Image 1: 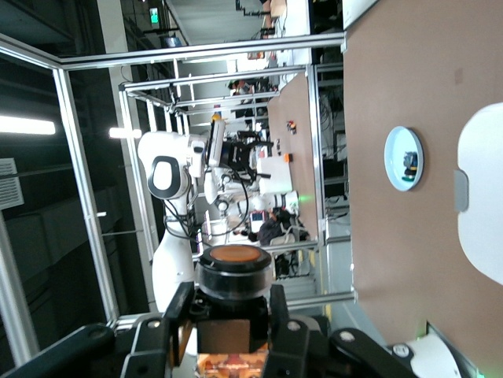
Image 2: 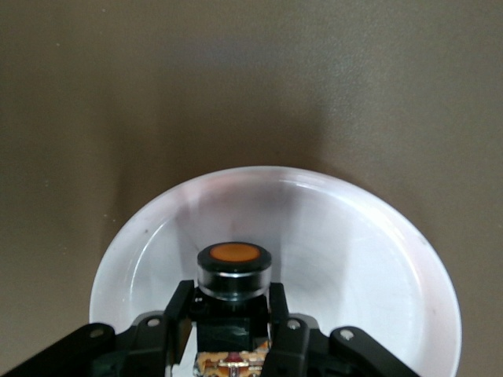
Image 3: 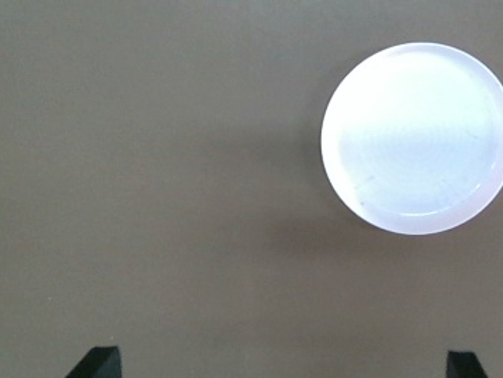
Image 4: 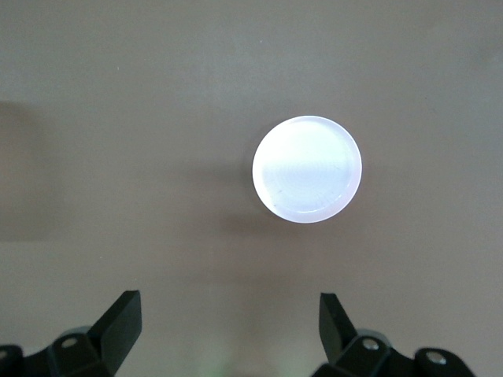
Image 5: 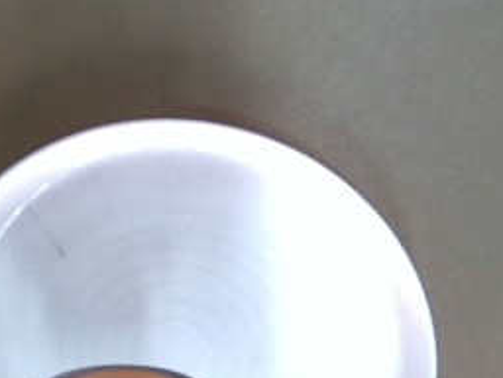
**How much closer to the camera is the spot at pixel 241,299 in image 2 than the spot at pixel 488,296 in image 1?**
49.2 centimeters

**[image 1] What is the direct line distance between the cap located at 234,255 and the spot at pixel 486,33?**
about 68.6 centimeters

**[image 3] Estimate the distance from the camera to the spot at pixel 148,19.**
about 53.4 centimeters

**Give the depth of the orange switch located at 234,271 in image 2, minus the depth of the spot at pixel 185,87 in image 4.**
-37.3 centimeters

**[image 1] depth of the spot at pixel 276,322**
about 12.0 centimeters

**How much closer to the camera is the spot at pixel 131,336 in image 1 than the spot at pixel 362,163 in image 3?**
41.0 centimeters

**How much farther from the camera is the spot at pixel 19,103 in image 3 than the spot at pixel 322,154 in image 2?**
43.1 centimeters

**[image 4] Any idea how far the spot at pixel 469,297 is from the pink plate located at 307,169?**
about 40.2 centimeters

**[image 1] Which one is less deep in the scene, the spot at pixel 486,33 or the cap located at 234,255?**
the cap located at 234,255

